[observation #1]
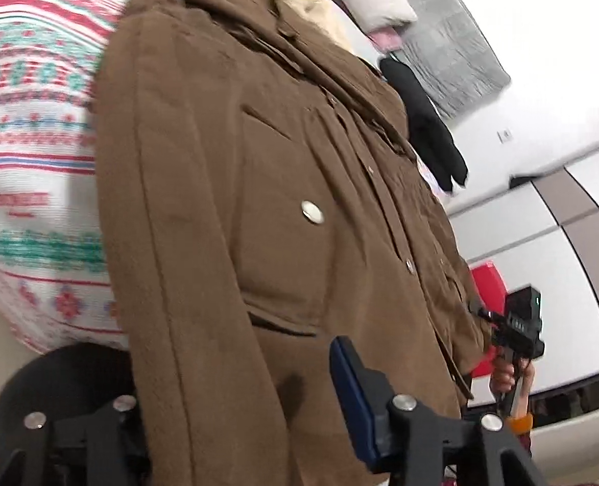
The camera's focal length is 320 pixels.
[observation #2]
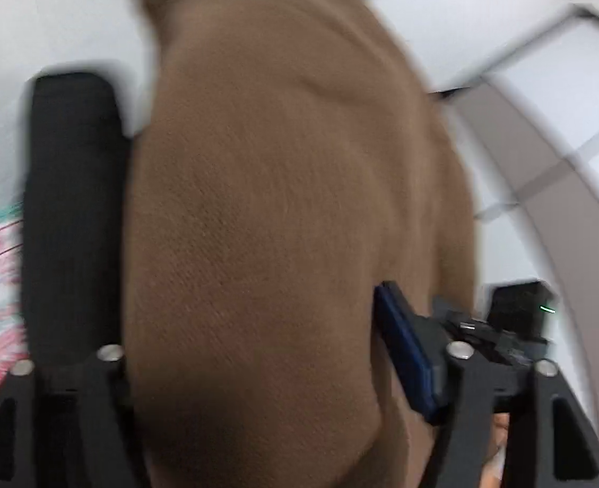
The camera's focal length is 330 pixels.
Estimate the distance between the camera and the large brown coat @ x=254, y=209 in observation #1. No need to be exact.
About 14cm.
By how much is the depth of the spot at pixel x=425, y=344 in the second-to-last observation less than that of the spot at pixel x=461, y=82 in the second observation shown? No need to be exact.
103cm.
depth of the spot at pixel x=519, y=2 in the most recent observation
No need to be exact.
About 88cm.
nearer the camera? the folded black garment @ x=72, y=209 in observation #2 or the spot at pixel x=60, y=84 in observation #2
The folded black garment @ x=72, y=209 in observation #2.
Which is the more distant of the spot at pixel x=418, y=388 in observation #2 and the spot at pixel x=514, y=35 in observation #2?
The spot at pixel x=514, y=35 in observation #2.
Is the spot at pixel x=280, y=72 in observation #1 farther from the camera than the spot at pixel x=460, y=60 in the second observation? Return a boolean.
False
